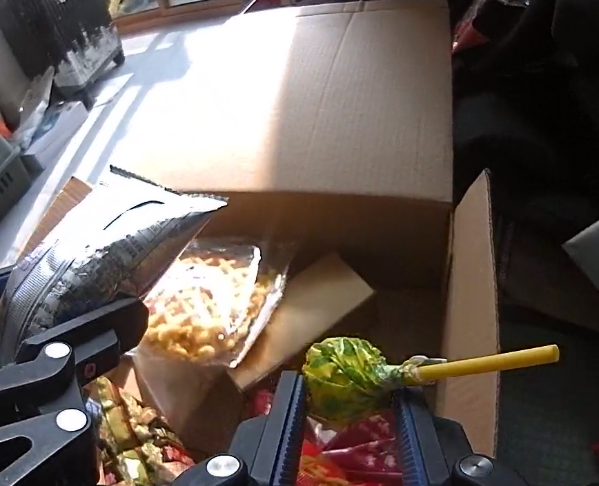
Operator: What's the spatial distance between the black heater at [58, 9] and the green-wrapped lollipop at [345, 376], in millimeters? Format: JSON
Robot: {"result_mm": 1737}
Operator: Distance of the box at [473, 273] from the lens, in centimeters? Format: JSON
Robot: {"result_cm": 16.6}
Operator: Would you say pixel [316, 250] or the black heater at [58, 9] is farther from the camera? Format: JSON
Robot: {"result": "black heater at [58, 9]"}
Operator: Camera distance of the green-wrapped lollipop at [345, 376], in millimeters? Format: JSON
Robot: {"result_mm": 106}
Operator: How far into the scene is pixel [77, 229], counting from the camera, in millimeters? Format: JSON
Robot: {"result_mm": 135}
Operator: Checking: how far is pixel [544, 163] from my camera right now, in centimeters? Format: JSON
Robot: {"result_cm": 20.8}
